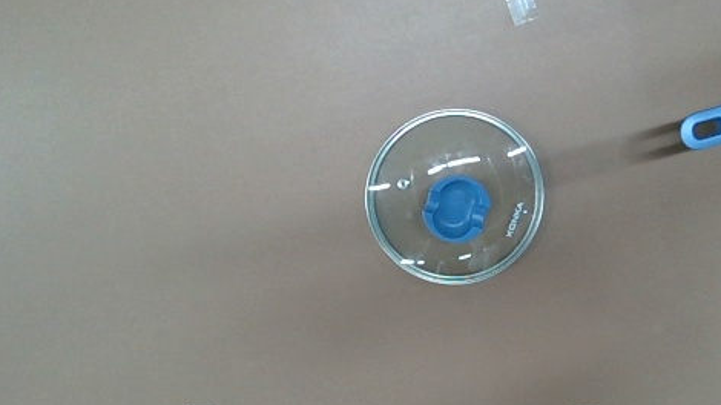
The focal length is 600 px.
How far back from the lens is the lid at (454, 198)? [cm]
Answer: About 51.5 centimeters.
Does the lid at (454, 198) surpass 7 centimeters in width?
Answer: Yes.
